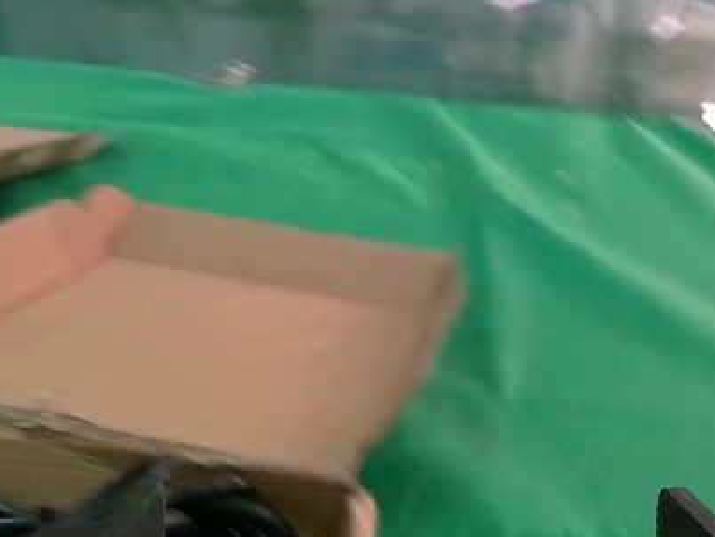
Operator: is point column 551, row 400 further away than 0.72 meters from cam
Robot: No
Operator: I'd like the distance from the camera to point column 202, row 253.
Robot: The camera is 0.477 meters from point column 202, row 253.
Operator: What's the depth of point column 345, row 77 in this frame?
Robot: 2.714 meters.
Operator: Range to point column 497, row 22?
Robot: I'd say 3.304 meters.
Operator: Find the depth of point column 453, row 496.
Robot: About 0.329 meters.
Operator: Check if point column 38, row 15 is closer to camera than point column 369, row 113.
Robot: No
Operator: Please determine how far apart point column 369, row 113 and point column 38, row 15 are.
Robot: It's about 3.161 meters.
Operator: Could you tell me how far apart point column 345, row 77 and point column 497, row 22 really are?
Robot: I'd say 1.038 meters.
